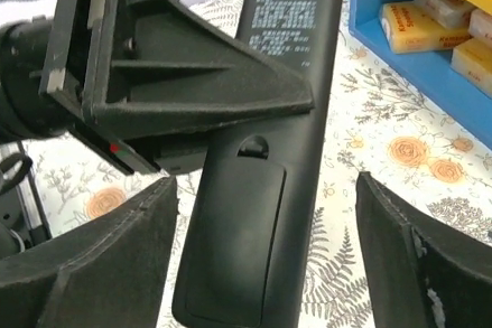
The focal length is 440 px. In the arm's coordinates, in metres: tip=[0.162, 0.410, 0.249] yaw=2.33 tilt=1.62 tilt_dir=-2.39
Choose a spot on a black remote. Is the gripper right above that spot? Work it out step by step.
Black remote: pixel (241, 272)
Where the gripper would land: (268, 201)
Offset right in the picture ≈ -0.009 m
Offset up in the picture ≈ -0.021 m
Picture right, in the arm's axes = (cos(yaw), sin(yaw)) = (cos(2.33), sin(2.33)) = (-0.688, 0.725)
Picture up, in the arm's axes = (-sin(yaw), cos(yaw)) = (-0.725, -0.688)
Move = offset right × picture right + offset up × picture up = -0.009 × (-0.688, 0.725) + (-0.021) × (-0.725, -0.688) = (0.021, 0.008) m
Target = tip + move = (0.162, 0.410) + (0.021, 0.008) = (0.183, 0.418) m
Distance to move = √(0.021² + 0.008²) = 0.022 m
Lined up (within 0.02 m)? 0.022 ≥ 0.02, so no
